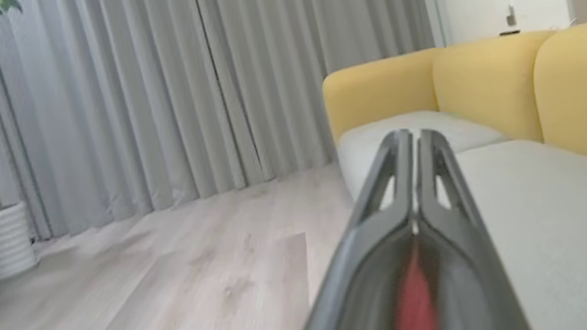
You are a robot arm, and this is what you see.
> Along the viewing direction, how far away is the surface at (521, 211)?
0.91 meters, roughly.
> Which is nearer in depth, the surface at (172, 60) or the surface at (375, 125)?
The surface at (375, 125) is nearer the lens.
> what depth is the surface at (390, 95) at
Roughly 2.68 meters.
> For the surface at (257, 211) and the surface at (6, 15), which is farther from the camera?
It would be the surface at (6, 15).
